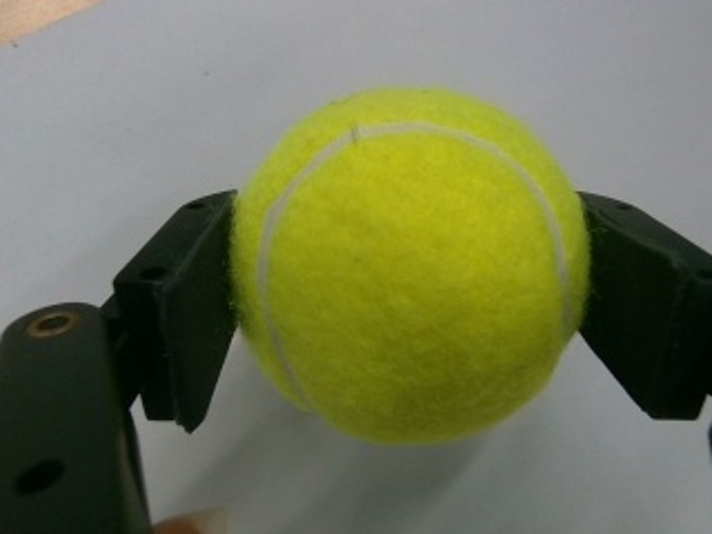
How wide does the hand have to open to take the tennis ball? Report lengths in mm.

68 mm.

